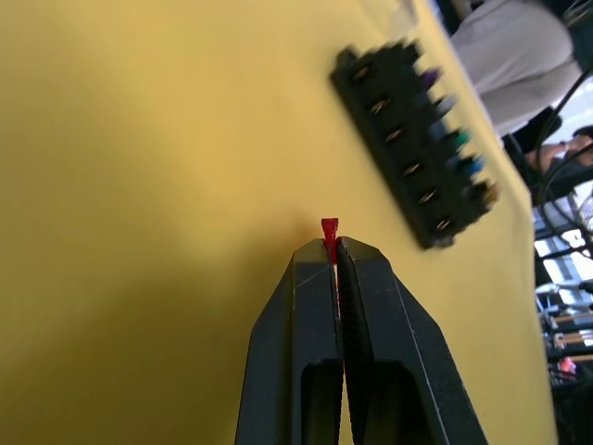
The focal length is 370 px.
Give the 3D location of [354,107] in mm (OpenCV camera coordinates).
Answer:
(27, -54, 175)

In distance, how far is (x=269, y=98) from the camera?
13.3 centimetres

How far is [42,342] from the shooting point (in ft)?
0.198

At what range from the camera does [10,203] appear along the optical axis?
64 mm

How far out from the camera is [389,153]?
17.2cm

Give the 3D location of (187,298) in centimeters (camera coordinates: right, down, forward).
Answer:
(-2.5, 1.7, 8.1)

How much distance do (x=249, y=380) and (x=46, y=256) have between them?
43 millimetres

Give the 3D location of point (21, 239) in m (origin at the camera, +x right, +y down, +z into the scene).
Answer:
(-0.049, 0.003, 0.064)

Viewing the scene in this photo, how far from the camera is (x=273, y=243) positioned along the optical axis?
106mm

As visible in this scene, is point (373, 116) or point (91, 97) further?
point (373, 116)

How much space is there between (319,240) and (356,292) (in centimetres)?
3.0

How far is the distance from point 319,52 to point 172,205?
0.130 m

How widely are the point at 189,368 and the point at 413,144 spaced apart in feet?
0.446

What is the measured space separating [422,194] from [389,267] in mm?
104

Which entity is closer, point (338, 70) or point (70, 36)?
point (70, 36)

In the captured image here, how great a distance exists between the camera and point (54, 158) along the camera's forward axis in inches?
2.86

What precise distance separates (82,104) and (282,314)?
0.065 meters

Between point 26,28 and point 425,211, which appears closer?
point 26,28

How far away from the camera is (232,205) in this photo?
100mm

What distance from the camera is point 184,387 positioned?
0.074 meters

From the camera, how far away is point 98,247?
72mm
